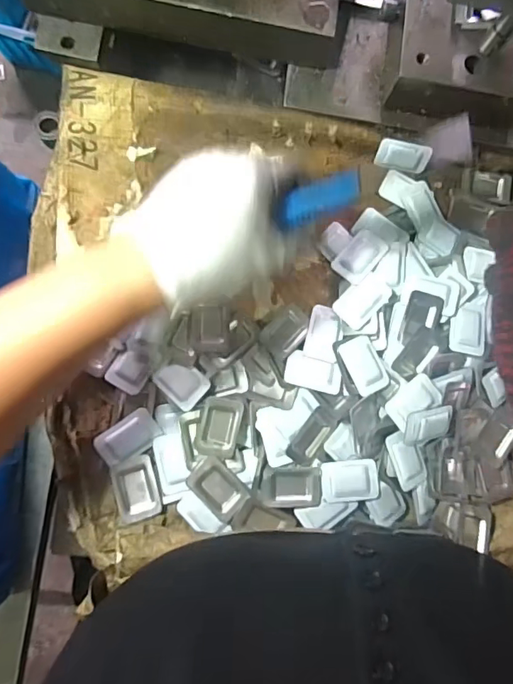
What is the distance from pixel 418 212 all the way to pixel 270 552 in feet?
0.827

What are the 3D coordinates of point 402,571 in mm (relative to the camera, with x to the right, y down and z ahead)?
(78, 118, 260)

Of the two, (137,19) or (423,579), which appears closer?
(423,579)

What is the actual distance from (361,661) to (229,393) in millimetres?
176

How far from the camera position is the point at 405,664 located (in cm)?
22.0

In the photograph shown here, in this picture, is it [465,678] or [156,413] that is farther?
[156,413]

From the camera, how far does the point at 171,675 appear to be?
0.692 feet

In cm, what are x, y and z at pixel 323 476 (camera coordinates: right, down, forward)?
(4.8, 9.1, 34.5)

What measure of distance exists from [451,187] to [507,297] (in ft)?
0.448

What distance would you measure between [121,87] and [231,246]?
0.562 ft

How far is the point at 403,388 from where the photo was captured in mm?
346

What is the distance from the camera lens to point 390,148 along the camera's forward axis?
34.4cm

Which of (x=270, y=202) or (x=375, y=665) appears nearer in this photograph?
(x=375, y=665)

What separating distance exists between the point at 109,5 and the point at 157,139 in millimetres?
85

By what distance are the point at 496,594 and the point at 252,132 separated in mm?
321

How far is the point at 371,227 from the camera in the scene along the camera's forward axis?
0.356 m

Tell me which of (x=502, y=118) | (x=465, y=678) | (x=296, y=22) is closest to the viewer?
(x=465, y=678)

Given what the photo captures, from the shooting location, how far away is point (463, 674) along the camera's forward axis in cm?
21.4

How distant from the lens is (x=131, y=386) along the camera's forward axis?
0.350m

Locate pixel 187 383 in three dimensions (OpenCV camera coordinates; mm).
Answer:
(-45, 26, 347)

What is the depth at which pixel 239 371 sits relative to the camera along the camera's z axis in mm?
349

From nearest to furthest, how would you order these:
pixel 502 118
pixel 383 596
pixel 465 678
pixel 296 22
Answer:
pixel 465 678 → pixel 383 596 → pixel 296 22 → pixel 502 118

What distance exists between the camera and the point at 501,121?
0.334m
